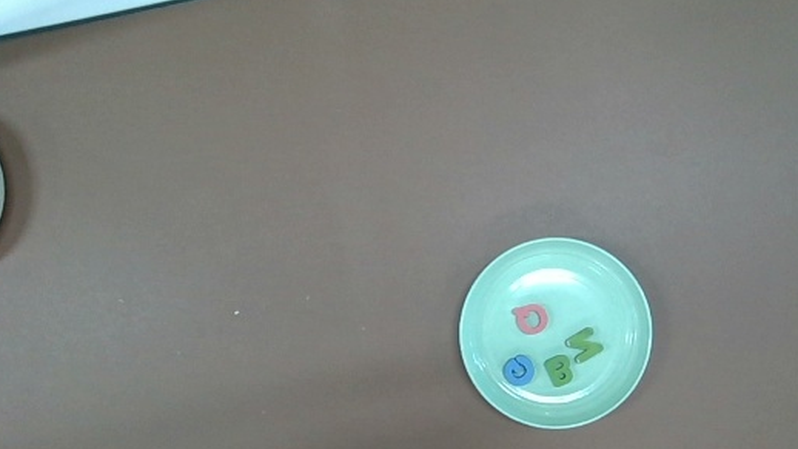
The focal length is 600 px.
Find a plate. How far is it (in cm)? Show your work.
Location: (555, 329)
Edges: (459, 333), (650, 333)
Size in pixels = 650 - 459 = 191 px
True size ≈ 19.7 cm
Distance from the camera = focal length * true size / size in pixels = 600 * 19.7 / 191 = 61.9 cm
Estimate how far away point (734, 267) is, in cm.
62.3
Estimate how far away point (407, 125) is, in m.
0.634
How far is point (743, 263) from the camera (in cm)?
62.2
